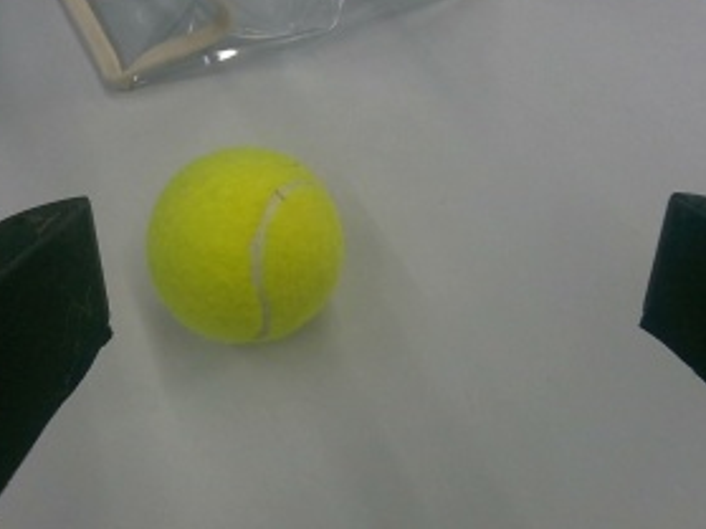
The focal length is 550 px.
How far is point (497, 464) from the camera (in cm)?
18.6
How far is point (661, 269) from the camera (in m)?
0.084
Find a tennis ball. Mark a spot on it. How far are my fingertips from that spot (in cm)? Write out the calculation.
Where the fingertips would meet: at (379, 257), depth ≈ 11.2 cm
Tennis ball: at (244, 236), depth ≈ 16.0 cm
Ahead = object depth − fingertip depth = 16.0 − 11.2 = 4.8 cm
Right of the fingertips ≈ -3.5 cm
Down from the fingertips ≈ -0.3 cm
Straight-line distance = √(ahead² + right² + down²) = √(4.8² + (-3.5)² + (-0.3)²) = 5.9 cm
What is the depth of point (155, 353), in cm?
20.3
